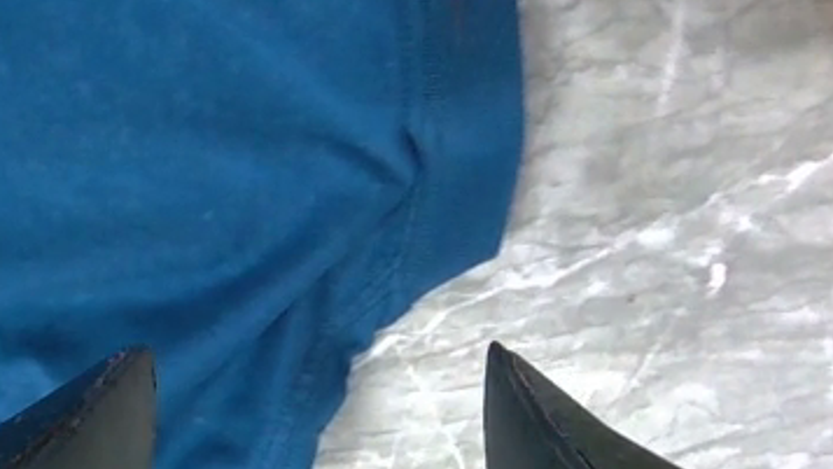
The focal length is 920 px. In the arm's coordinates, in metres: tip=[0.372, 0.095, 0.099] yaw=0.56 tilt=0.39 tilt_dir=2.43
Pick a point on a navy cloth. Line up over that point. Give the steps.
Navy cloth: at (40, 36)
Spot straight below the gripper: (369, 173)
Gap right in the picture ≈ -0.076 m
Gap up in the picture ≈ 0.032 m
Picture right, in the arm's axes = (cos(yaw), sin(yaw)) = (cos(0.56), sin(0.56)) = (0.847, 0.531)
Picture up, in the arm's axes = (-sin(yaw), cos(yaw)) = (-0.531, 0.847)
Move = gap right × picture right + gap up × picture up = -0.076 × (0.847, 0.531) + 0.032 × (-0.531, 0.847) = (-0.081, -0.013) m
New position = tip + move = (0.372, 0.095) + (-0.081, -0.013) = (0.291, 0.082) m
Length of the move = √((-0.081)² + (-0.013)²) = 0.082 m
Lined up before moving (within 0.02 m)? 0.082 ≥ 0.02, so no
